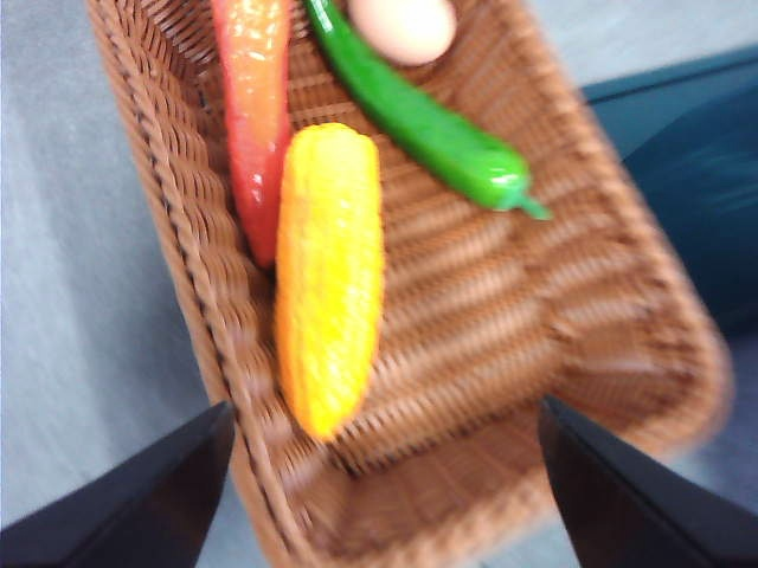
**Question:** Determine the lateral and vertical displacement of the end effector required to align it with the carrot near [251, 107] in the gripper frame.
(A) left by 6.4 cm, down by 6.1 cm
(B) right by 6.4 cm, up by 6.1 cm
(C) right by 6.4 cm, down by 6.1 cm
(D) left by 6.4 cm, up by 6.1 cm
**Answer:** (D)

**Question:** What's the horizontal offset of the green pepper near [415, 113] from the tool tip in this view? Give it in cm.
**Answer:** Right by 1.3 cm.

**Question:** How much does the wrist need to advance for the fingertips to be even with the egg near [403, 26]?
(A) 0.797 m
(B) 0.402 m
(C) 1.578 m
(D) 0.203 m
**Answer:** (D)

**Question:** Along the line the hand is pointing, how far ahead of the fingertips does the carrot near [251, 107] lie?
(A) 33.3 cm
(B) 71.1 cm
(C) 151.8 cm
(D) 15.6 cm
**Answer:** (D)

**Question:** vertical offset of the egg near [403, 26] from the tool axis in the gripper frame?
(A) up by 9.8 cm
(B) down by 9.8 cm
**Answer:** (A)

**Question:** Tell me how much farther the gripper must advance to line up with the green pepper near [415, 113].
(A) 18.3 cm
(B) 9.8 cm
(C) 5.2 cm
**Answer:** (A)

